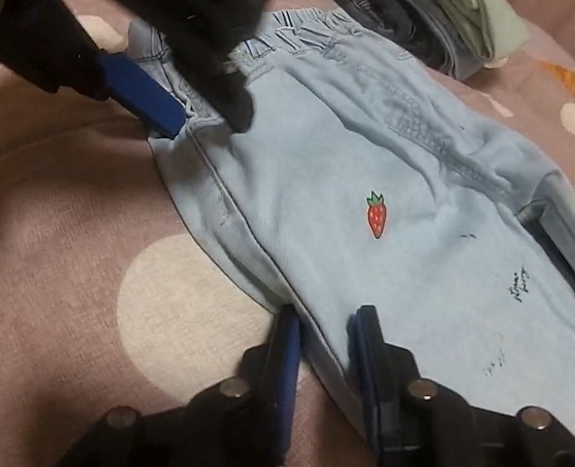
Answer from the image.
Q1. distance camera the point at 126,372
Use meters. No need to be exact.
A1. Maybe 0.09m.

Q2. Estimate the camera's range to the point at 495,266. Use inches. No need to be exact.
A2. I'd say 7in.

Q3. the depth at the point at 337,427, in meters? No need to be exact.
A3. I'd estimate 0.10m.

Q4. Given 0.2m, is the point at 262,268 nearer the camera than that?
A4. yes

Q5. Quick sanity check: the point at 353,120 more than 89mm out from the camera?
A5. yes

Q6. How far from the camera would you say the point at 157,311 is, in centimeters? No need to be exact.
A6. It's about 11cm away.

